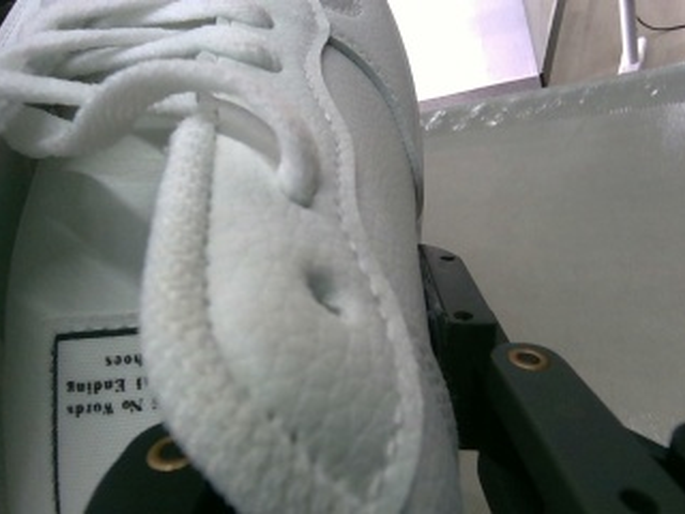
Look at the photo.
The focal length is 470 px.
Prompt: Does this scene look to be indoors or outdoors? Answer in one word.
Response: Indoors

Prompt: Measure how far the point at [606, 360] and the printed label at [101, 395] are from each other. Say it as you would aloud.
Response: Sixteen centimetres

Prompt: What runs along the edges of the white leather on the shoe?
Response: Lines of stitching

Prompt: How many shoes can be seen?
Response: One shoe

